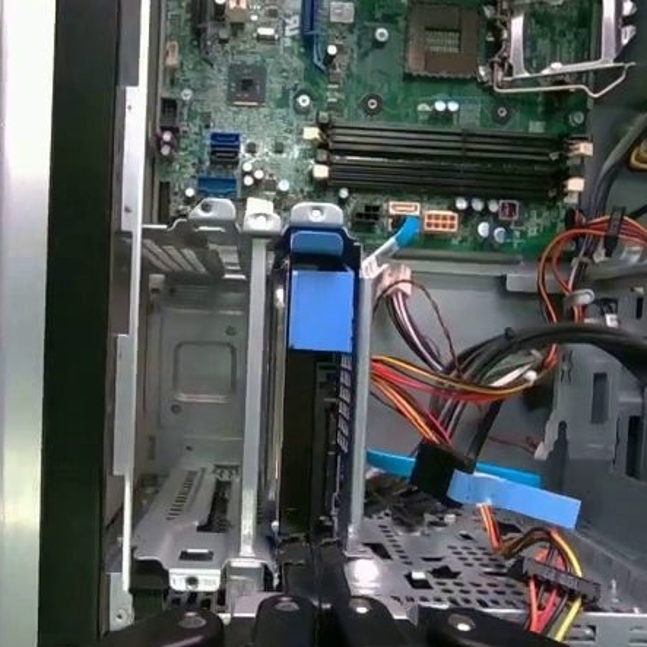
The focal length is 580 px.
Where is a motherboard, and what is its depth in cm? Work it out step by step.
Position in the image: (361, 105)
Endpoints: (160, 104), (584, 129)
Span in the image = √((584 - 160)² + (129 - 104)²) = 425 px
True span ≈ 24.1 cm
Distance from the camera = focal length × true span / span in the image = 580 × 24.1 / 425 = 32.9 cm
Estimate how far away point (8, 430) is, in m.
0.345
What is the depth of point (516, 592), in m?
0.202
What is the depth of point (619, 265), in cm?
28.9
